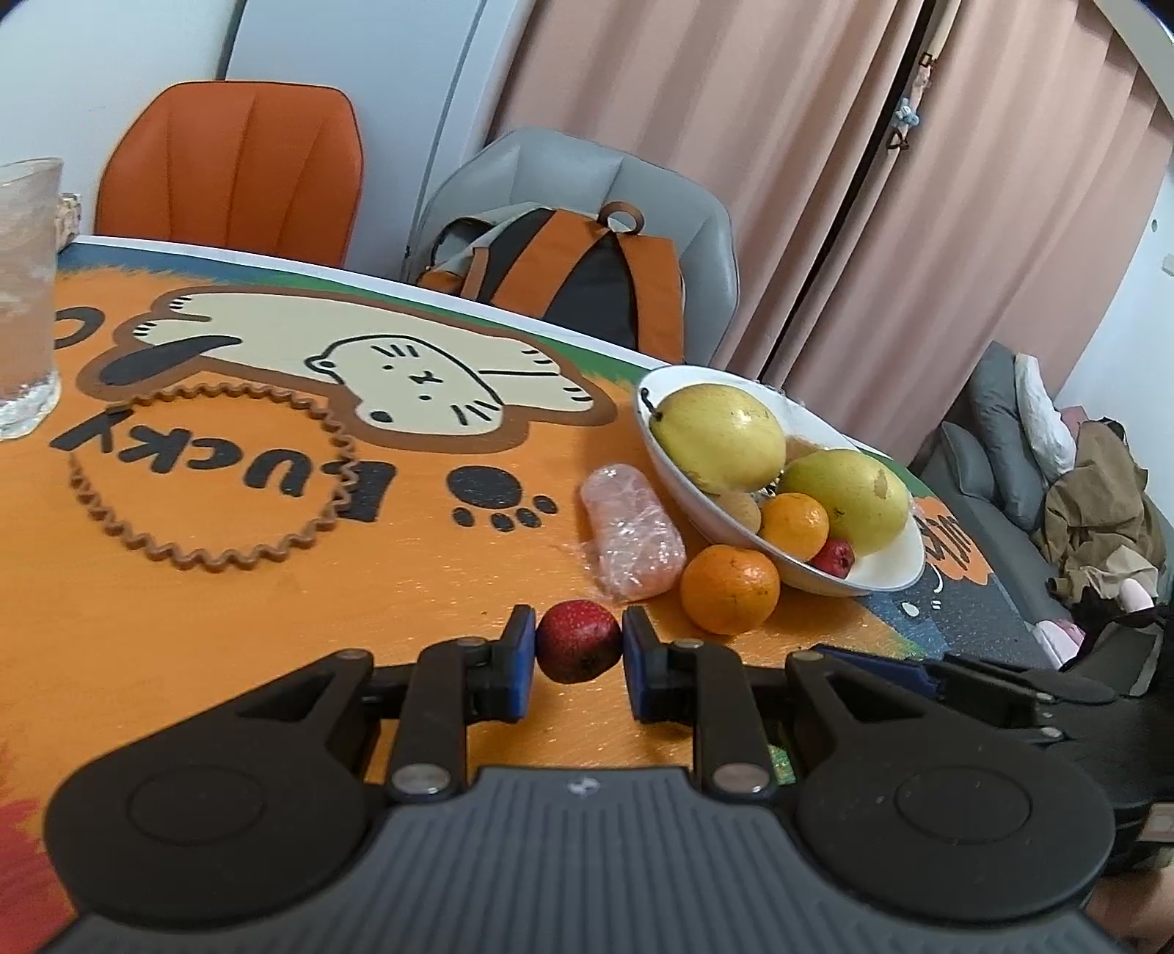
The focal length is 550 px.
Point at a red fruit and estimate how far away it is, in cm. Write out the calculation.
Location: (577, 641)
Opposite edges: (571, 601), (584, 681)
Apparent size = √((584 − 571)² + (681 − 601)²) = 81 px
Real size ≈ 2.1 cm
Depth = focal length × real size / apparent size = 550 × 2.1 / 81 = 14.3 cm
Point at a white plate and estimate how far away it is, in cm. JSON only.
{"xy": [886, 571], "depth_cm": 27.8}
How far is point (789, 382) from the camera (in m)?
1.629
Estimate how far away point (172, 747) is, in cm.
5.4
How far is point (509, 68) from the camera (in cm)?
106.1
